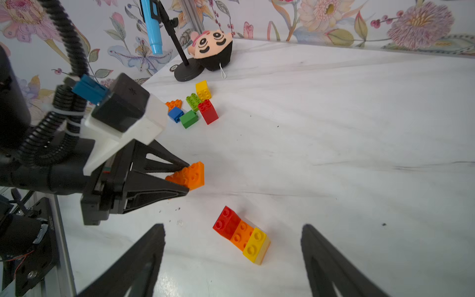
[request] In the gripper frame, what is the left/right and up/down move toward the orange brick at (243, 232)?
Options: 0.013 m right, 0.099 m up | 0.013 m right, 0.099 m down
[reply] 0.013 m right, 0.099 m down
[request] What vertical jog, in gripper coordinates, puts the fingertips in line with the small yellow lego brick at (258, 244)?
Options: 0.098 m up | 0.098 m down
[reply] 0.098 m down
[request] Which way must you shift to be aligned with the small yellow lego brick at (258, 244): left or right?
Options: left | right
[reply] right
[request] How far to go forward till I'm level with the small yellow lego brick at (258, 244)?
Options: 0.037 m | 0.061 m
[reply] 0.061 m
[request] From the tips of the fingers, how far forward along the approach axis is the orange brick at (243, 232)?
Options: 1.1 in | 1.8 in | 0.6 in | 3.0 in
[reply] 3.0 in
